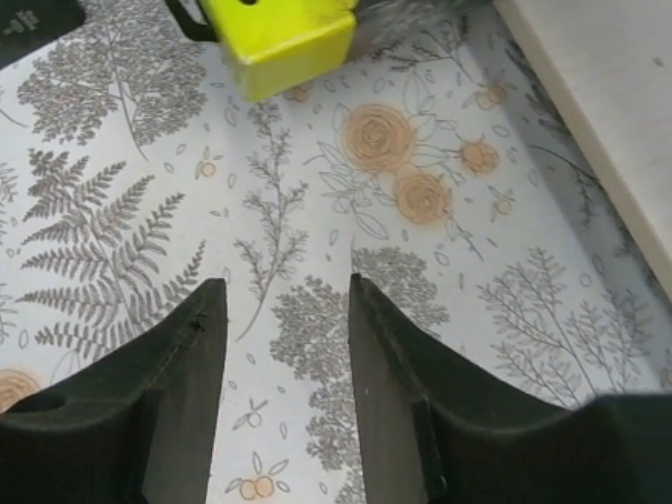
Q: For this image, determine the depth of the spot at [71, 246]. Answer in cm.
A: 31.1 cm
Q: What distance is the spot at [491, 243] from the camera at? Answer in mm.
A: 322 mm
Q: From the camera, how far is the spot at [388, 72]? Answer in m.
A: 0.335 m
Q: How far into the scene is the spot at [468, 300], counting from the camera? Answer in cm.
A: 31.7 cm
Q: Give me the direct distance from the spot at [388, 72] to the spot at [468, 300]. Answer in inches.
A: 5.2 in
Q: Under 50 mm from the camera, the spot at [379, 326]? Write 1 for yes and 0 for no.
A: 0
